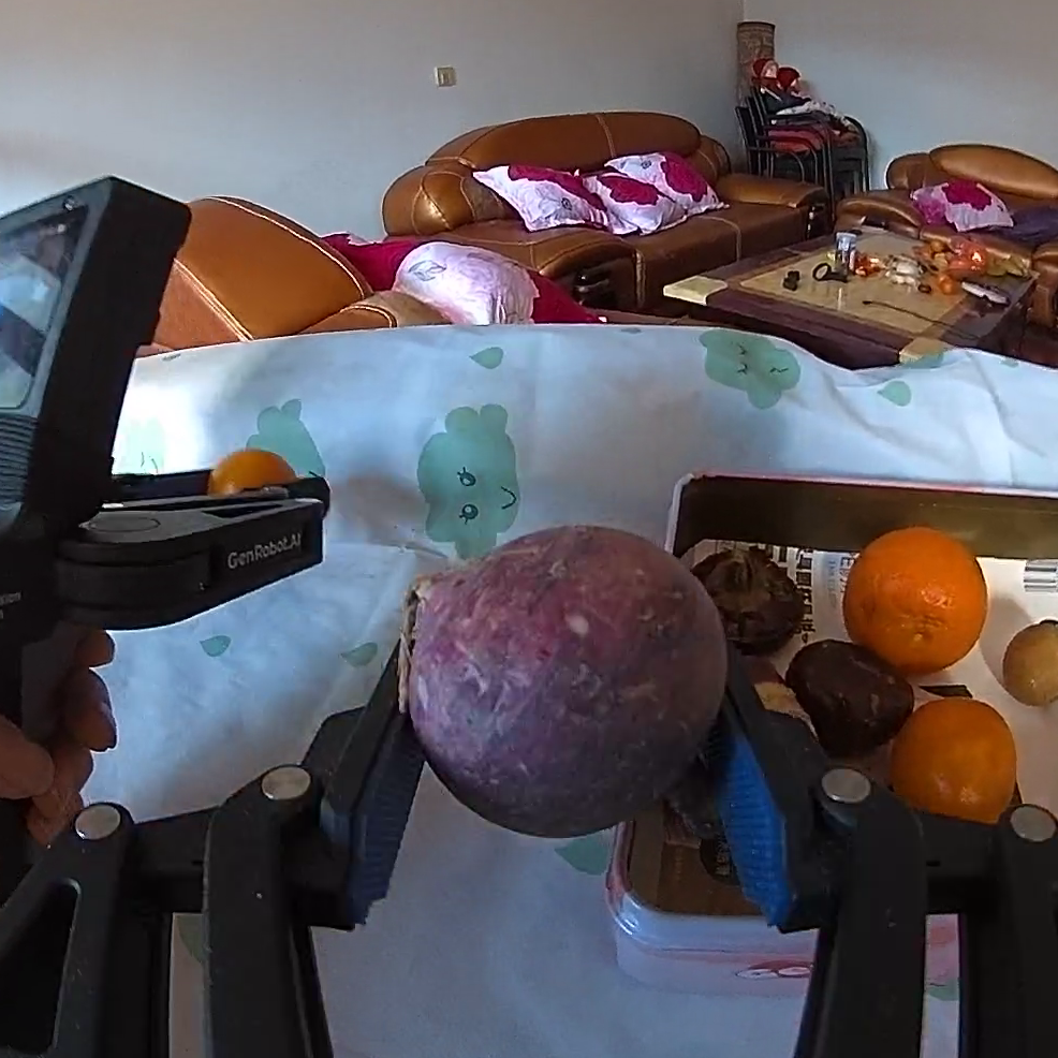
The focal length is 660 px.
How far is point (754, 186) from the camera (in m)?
3.13
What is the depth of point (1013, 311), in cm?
154.3
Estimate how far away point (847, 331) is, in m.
1.33
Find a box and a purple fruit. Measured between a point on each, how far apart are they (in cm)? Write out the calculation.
Box: pixel (687, 927), depth ~ 9.5 cm
Purple fruit: pixel (567, 665), depth ~ 8.1 cm
Offset across the image ~ 5.8 cm
Depth offset = 9.5 - 8.1 = 1.4 cm
Distance = sqrt(offset across the image**2 + depth offset**2) = sqrt(5.8**2 + 1.4**2) = 6.0 cm
